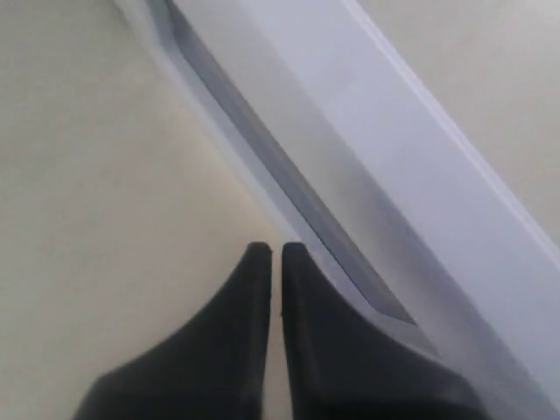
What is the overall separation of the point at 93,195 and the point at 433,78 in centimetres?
32.9

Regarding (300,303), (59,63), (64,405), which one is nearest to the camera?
(300,303)

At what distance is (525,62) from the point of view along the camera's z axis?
1.407ft

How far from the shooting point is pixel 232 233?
14.42 inches

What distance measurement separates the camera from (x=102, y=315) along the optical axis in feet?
1.137

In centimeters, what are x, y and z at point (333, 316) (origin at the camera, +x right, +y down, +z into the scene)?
(1.1, 2.4, 8.2)

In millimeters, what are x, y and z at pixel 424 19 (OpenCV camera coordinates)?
(144, -168, 428)

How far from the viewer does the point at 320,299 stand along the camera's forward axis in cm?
9.0

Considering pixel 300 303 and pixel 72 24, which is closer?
pixel 300 303

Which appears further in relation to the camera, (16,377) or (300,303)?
(16,377)

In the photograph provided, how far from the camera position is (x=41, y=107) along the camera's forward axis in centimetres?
38.5

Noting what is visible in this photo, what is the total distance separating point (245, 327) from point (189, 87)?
278 mm

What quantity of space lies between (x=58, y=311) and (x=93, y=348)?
0.133 ft

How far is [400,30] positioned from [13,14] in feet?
1.197

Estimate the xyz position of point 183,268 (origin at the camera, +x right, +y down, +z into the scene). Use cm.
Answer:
(-7.9, 6.5, 35.8)

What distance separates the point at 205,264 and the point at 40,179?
15.8 centimetres

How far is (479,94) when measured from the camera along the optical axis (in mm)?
416

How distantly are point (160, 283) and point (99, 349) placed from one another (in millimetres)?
67

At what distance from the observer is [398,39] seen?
1.378 feet

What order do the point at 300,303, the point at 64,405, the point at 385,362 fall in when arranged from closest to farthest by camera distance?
the point at 385,362 < the point at 300,303 < the point at 64,405

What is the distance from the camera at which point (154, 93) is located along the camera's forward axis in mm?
395

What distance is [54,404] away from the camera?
329mm
